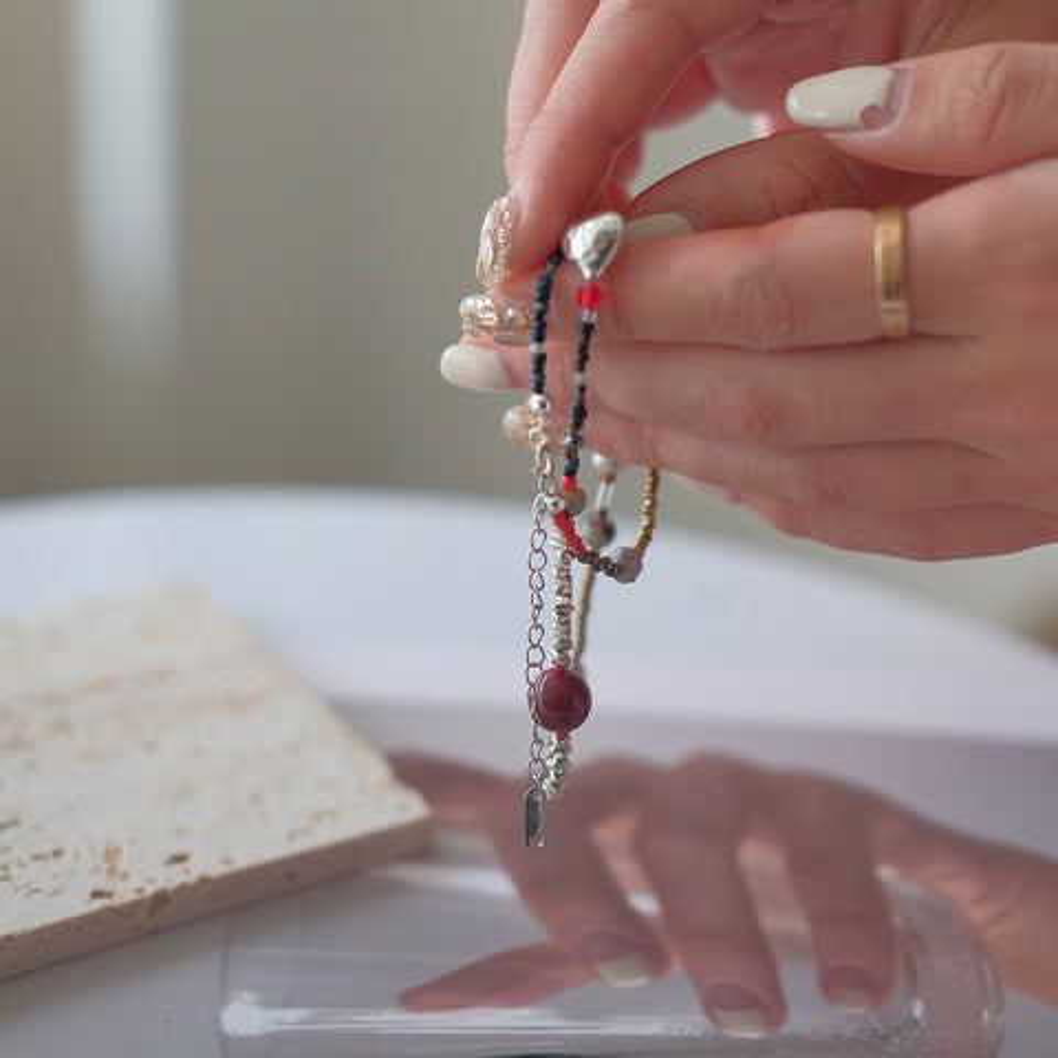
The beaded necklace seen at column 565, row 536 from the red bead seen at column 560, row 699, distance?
~25 mm

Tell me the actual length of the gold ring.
~18 mm

